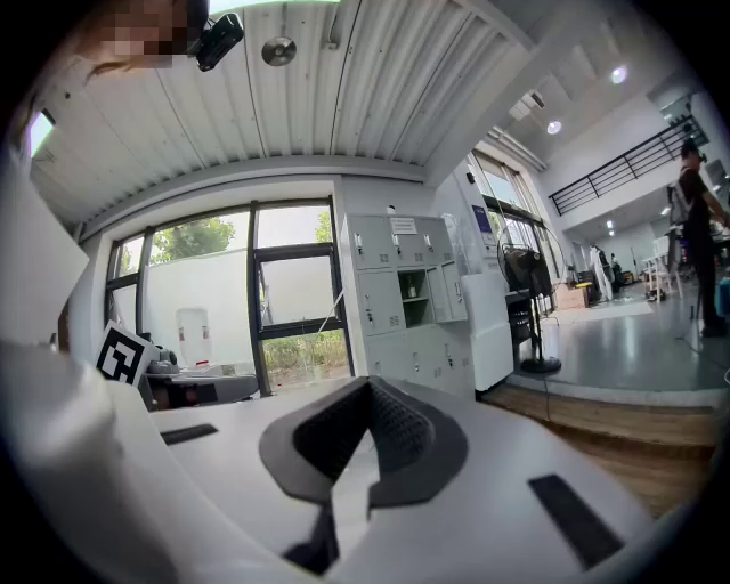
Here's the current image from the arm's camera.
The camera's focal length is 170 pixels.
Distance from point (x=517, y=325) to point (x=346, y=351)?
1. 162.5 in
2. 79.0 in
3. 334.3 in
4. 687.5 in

2.

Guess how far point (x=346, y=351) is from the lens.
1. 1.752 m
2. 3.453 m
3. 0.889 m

1.

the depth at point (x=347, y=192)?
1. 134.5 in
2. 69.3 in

2.

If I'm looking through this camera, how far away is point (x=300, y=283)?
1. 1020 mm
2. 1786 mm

2.

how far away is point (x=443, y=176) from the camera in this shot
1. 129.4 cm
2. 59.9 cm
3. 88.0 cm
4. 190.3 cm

4.

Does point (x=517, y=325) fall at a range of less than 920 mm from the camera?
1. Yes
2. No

2.

